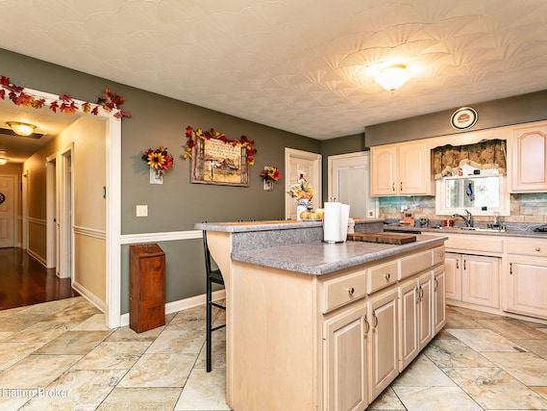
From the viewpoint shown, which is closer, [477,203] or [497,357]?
[497,357]

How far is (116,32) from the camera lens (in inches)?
85.1

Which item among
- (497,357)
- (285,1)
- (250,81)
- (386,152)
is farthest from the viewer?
(386,152)

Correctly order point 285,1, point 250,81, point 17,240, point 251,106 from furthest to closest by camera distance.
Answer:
point 17,240, point 251,106, point 250,81, point 285,1

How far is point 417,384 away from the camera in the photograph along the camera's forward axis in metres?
2.05

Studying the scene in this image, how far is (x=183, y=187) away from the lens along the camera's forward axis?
359 centimetres

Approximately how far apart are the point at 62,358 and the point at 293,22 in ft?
9.97

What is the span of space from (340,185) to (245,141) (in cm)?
208

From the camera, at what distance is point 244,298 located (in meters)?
1.72

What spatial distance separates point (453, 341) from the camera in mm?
2699

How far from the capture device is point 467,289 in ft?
11.6

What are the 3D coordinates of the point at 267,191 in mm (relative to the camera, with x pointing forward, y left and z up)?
(4683, 92, 220)

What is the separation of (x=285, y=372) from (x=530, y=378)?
1.87 metres

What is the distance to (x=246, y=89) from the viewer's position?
3211 mm

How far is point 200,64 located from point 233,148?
1.53 metres

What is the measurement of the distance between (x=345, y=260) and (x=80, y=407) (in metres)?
1.80

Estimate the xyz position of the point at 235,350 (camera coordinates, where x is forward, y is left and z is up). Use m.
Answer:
(1.77, 0.23, -0.85)

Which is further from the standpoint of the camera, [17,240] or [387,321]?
[17,240]

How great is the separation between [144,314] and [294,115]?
2.98 meters

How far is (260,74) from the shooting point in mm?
2859

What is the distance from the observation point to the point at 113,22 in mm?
2052

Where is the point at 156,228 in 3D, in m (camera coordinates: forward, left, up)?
(3.34, 1.29, -0.25)

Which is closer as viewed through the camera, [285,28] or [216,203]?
[285,28]
